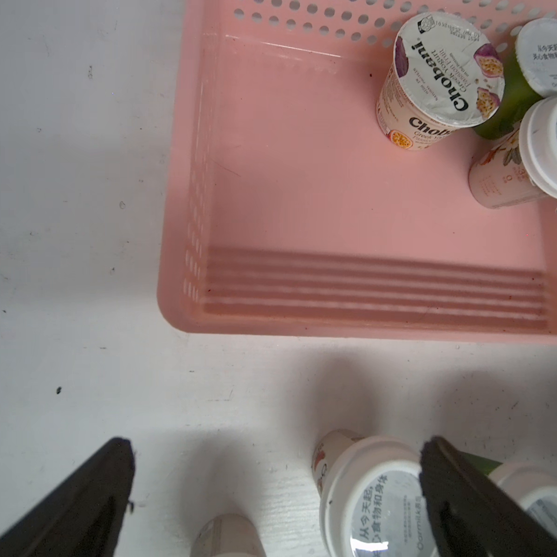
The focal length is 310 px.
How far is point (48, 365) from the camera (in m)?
0.21
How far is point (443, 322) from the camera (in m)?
0.27
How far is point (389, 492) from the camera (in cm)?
15.9
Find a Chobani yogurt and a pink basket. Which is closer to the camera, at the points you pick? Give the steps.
Chobani yogurt: pixel (442, 89), depth ≈ 23.5 cm
Pink basket: pixel (327, 233), depth ≈ 26.2 cm
Compare the depths: 23.5 < 26.2
Closer: Chobani yogurt
